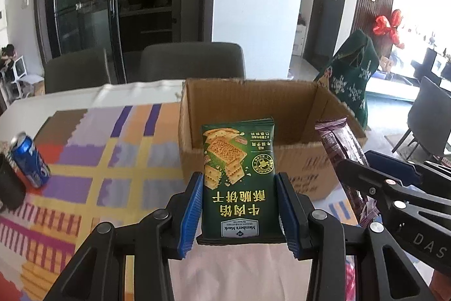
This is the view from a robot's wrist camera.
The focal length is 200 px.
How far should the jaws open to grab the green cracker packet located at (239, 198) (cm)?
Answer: About 4.2 cm.
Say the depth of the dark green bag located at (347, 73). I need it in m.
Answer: 0.362 m from the camera.
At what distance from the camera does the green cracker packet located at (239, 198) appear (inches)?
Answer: 4.3 in, roughly.
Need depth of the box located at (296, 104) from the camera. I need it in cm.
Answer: Close to 34.8 cm.
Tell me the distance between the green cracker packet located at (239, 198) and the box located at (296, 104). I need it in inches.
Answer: Estimated: 10.7 in.
